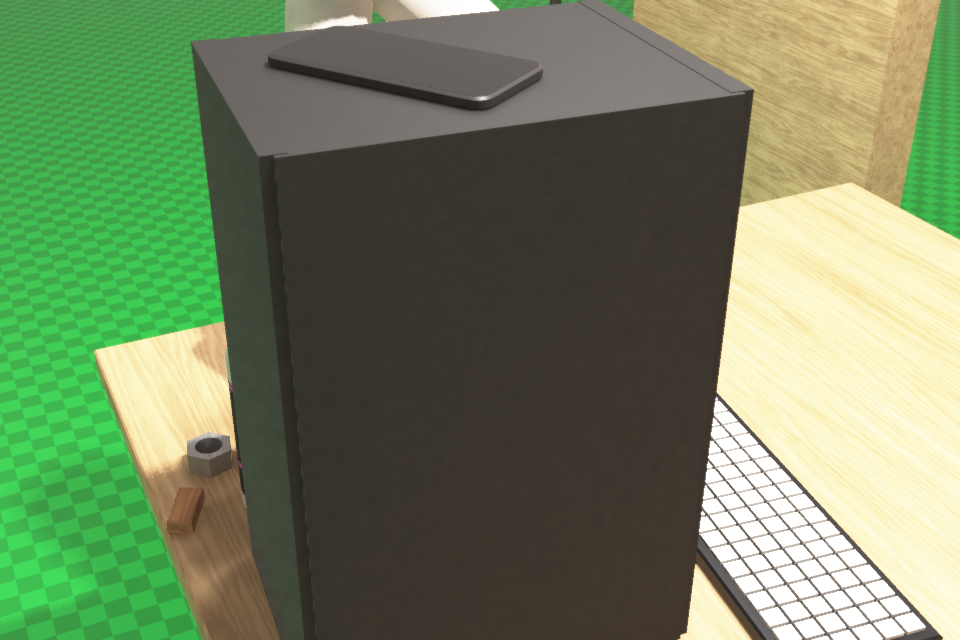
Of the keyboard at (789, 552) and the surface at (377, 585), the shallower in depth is the surface at (377, 585).
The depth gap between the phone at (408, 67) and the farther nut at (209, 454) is 37.1 centimetres.
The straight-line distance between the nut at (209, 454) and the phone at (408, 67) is 50.1 centimetres.
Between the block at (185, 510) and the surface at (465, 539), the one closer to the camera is the surface at (465, 539).
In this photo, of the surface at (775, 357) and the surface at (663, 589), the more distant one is the surface at (775, 357).
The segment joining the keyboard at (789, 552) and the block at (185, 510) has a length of 50.6 centimetres.
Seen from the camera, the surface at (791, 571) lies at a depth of 95.2 centimetres.
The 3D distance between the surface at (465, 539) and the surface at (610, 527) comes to 10.9 centimetres.
